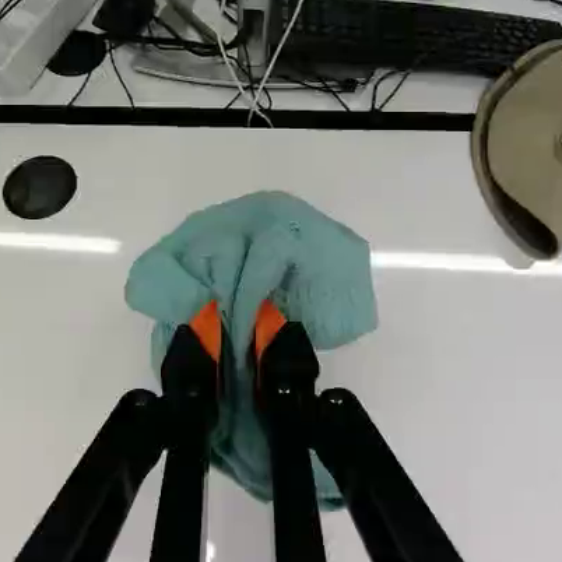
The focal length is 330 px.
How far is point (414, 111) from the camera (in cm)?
44.7
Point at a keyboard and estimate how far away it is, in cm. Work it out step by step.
Location: (339, 30)
Endpoints: (294, 27), (537, 44)
Size in pixels = √((537 − 294)² + (44 − 27)²) = 244 px
True size ≈ 33.6 cm
Depth = focal length × true size / size in pixels = 330 × 33.6 / 244 = 45.4 cm
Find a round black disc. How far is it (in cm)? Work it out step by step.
Location: (41, 186)
Endpoints: (6, 203), (72, 170)
Size in pixels = √((72 − 6)² + (203 − 170)²) = 74 px
True size ≈ 8.6 cm
Depth = focal length × true size / size in pixels = 330 × 8.6 / 74 = 38.4 cm
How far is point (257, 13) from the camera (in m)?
0.392
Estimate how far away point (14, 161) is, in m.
0.418
